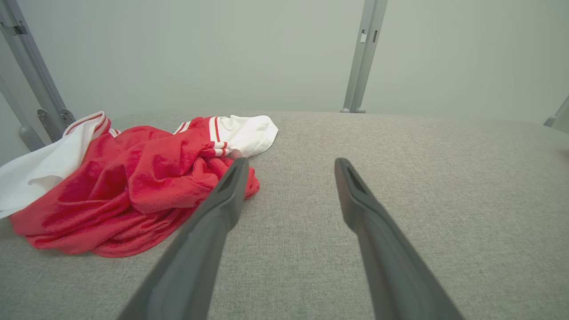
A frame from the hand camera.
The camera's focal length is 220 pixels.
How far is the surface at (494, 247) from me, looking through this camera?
roughly 199mm
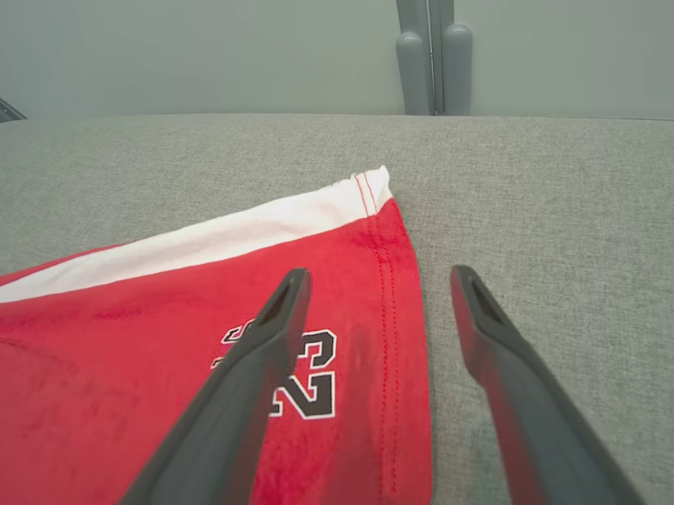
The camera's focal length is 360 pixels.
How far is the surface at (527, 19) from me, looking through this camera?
roughly 381mm
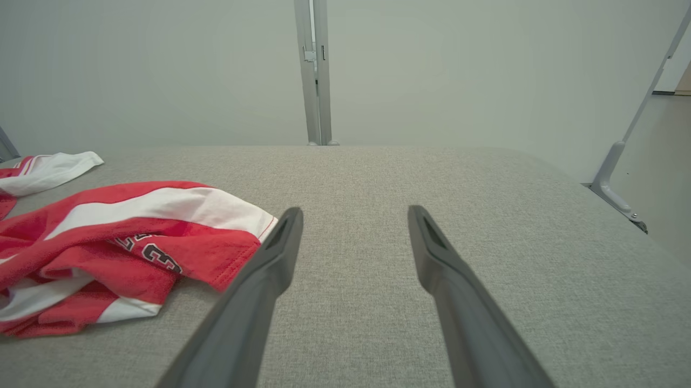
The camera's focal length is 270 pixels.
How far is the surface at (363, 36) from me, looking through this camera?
roughly 642mm
